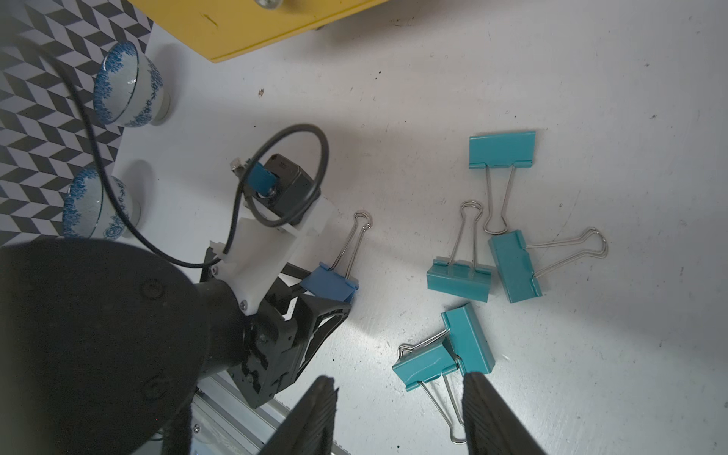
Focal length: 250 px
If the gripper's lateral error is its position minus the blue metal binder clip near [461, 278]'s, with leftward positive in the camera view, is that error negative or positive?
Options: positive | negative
positive
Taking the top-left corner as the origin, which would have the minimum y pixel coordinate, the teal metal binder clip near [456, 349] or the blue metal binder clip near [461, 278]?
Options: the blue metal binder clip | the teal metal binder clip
the blue metal binder clip
